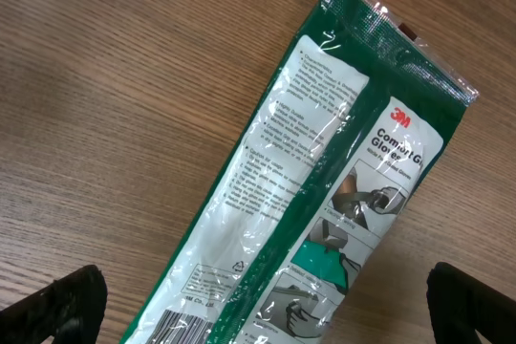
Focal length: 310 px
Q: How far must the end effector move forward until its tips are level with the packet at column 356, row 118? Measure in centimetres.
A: 13
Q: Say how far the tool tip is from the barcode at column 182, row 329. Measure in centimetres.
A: 14
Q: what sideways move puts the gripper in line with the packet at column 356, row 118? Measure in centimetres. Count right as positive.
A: +6
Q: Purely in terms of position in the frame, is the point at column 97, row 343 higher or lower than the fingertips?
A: lower
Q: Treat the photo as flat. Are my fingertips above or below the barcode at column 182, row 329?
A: above
